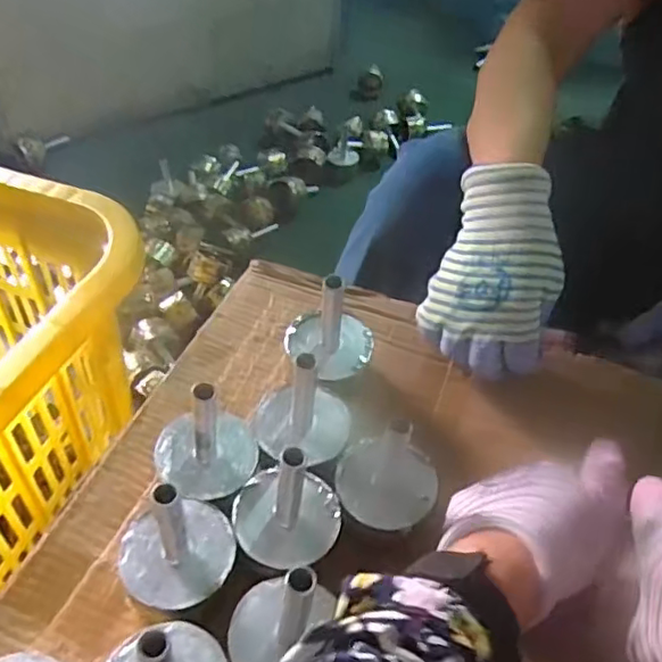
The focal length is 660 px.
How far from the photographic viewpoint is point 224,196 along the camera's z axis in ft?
3.925

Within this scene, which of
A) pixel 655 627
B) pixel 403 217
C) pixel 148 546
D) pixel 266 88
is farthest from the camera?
pixel 266 88

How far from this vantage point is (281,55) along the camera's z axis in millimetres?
1560

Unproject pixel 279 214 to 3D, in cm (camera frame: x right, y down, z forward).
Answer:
(-9.4, -21.1, 118.7)

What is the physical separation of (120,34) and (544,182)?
46.19 inches

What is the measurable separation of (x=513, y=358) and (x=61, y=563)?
0.316 meters

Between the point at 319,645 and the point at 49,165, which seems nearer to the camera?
the point at 319,645

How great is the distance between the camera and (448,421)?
1.557 ft

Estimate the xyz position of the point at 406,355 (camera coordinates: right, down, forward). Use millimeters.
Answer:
(59, 19, 510)

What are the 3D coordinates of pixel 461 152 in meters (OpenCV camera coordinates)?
(0.105, -0.144, 0.531)

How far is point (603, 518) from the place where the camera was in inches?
13.46

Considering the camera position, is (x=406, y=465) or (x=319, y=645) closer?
(x=319, y=645)

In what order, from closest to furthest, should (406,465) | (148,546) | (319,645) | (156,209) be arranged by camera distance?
(319,645) < (148,546) < (406,465) < (156,209)

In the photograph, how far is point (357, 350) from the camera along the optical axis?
18.10 inches

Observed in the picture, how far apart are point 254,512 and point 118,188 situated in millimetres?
1158

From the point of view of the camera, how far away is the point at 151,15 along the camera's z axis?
1.362m

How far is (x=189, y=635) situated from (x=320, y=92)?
5.091 feet

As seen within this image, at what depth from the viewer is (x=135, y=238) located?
553 millimetres

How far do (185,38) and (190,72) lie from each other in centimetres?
6.9

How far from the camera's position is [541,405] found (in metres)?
0.477

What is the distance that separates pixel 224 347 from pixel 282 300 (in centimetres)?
6.7

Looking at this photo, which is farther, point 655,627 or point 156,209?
point 156,209

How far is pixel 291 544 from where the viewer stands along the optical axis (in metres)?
0.371
